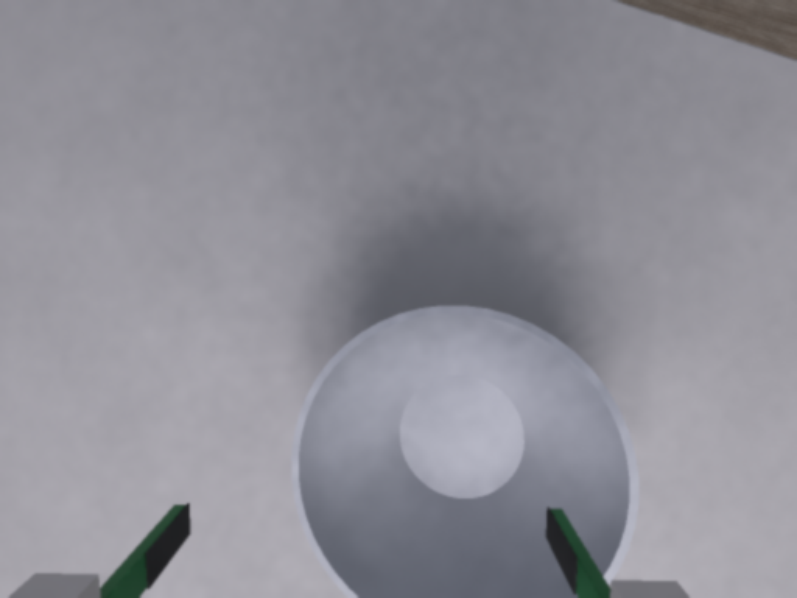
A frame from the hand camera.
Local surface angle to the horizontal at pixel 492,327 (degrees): 67
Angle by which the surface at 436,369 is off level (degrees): 49
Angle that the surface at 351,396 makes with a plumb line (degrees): 31
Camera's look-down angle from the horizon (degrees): 79
